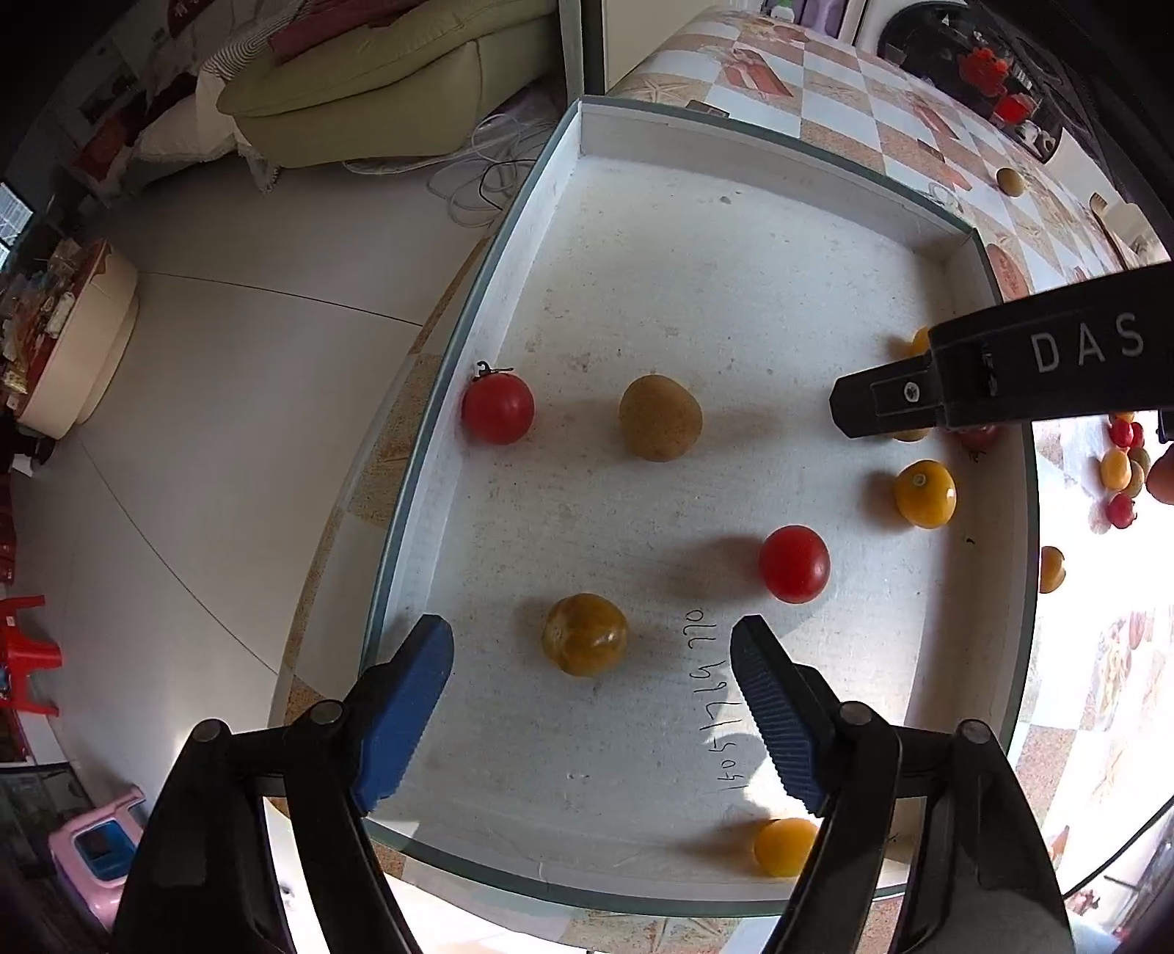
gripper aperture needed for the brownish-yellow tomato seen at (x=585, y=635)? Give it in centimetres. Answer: 2.3 cm or so.
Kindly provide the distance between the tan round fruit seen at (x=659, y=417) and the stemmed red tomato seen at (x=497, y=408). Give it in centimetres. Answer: Roughly 4.7 cm in a straight line.
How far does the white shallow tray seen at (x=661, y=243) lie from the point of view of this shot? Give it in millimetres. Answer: About 162 mm from the camera.
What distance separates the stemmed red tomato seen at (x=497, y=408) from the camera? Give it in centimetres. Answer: 12.9 cm from the camera.
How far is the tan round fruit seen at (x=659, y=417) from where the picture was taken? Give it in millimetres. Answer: About 122 mm from the camera.
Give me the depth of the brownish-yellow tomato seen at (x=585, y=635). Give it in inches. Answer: Approximately 4.5 in.
